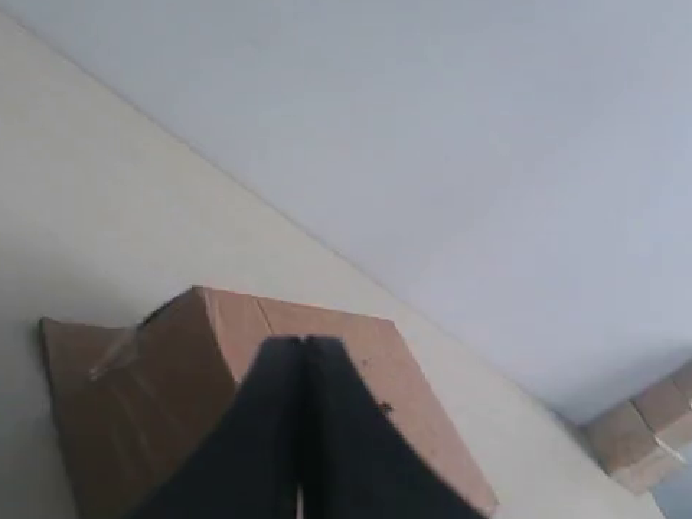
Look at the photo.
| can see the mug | no |
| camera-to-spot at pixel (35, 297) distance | 40.1 cm |
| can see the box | yes |
